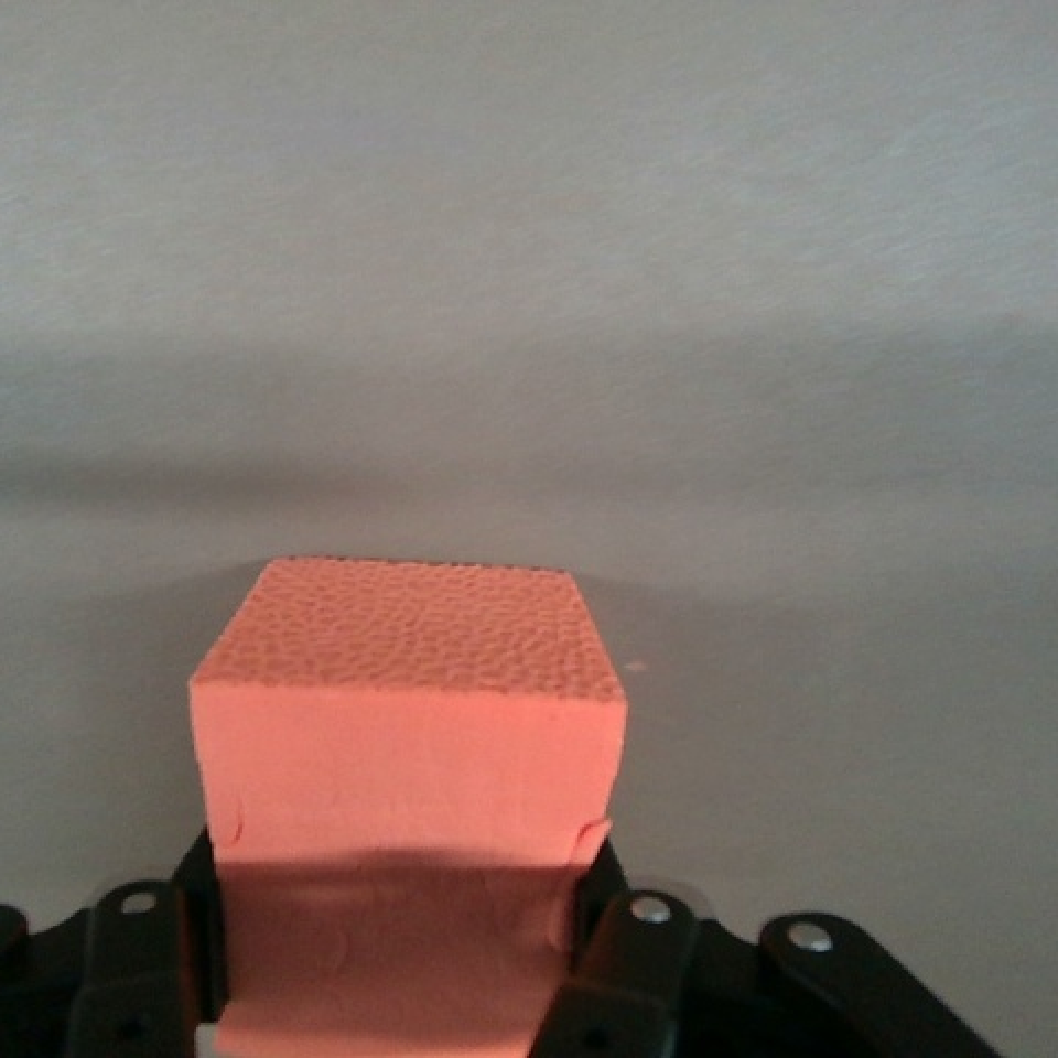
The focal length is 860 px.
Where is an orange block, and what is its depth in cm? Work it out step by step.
Location: (411, 721)
Edge pixels: (206, 807), (605, 807)
Apparent size = 605 - 206 = 399 px
Physical size ≈ 5.4 cm
Distance = focal length · physical size / apparent size = 860 · 5.4 / 399 = 11.6 cm
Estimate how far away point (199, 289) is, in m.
0.15
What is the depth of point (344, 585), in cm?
14.9
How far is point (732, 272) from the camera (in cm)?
15.5
